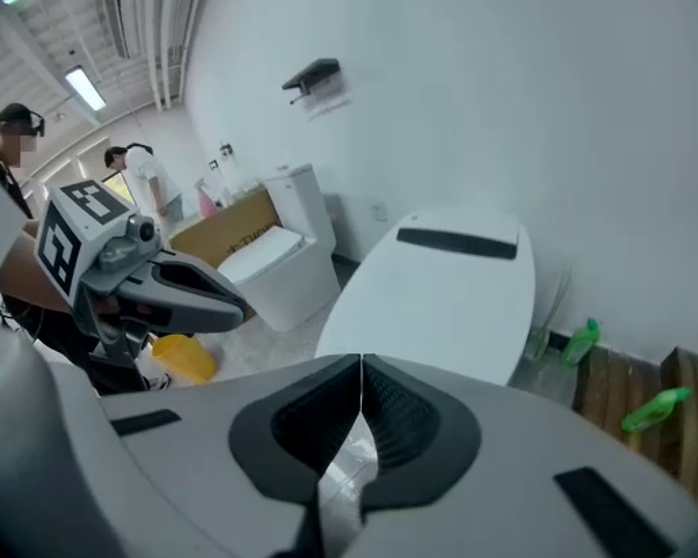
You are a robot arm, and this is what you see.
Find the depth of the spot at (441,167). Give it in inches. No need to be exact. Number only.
22
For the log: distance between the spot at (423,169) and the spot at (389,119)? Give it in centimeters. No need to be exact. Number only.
21
